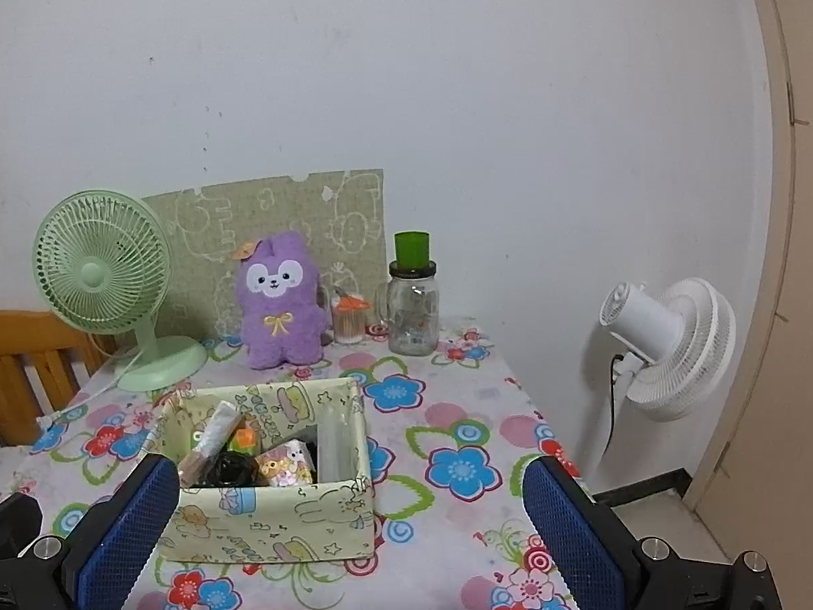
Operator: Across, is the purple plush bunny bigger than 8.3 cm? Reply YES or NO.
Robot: YES
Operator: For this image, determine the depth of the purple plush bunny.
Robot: 62.3 cm
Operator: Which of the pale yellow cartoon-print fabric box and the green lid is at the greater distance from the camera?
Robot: the green lid
